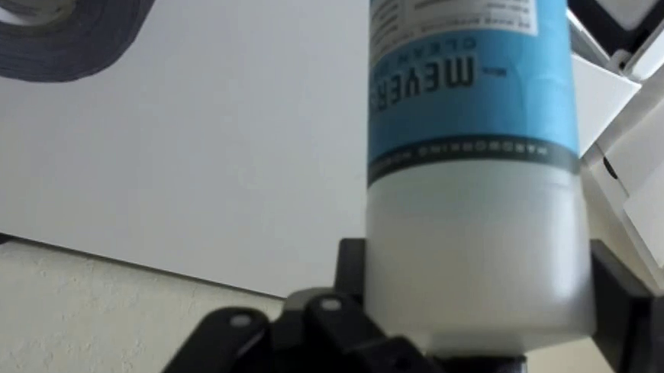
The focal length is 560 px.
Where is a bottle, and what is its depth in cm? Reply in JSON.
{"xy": [477, 286], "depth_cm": 12.9}
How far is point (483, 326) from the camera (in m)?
0.13
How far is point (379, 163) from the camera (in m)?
0.15
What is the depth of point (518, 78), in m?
0.14
